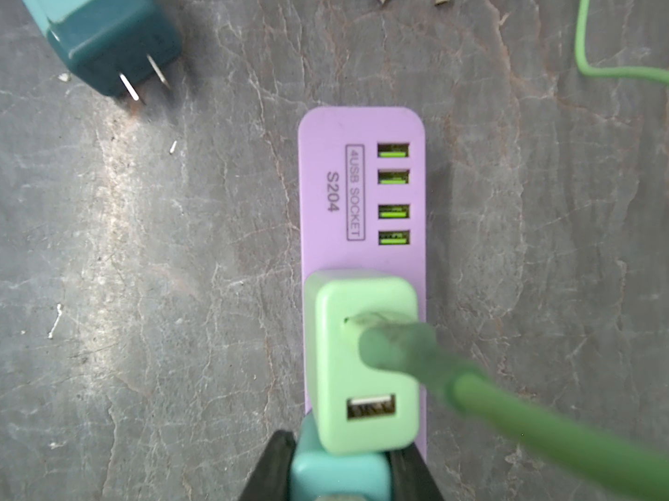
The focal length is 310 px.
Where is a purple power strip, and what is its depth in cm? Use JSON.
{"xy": [342, 134], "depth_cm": 11.7}
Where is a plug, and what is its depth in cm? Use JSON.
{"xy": [109, 31], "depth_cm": 11.4}
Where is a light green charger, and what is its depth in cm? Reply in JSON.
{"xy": [367, 403], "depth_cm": 7.6}
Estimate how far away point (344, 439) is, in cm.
7.5
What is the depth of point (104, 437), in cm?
14.7
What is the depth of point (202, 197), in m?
0.144
